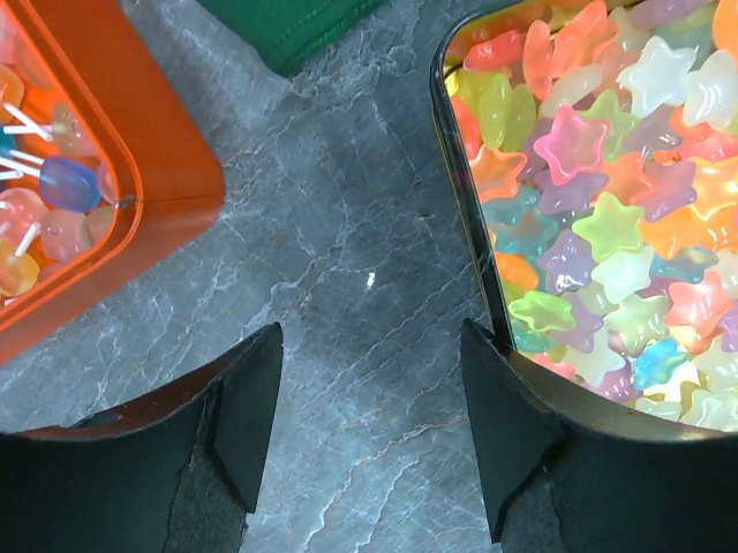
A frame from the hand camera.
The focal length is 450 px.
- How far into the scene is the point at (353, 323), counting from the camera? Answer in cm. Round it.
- Around 18 cm.
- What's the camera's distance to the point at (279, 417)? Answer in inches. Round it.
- It's about 8 in away.
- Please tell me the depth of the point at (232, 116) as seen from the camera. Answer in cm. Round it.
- It's 17 cm away.
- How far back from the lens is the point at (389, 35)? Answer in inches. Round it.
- 6 in from the camera.
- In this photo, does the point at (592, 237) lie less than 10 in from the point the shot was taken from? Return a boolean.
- true
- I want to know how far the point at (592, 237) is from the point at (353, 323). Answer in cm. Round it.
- I get 9 cm.
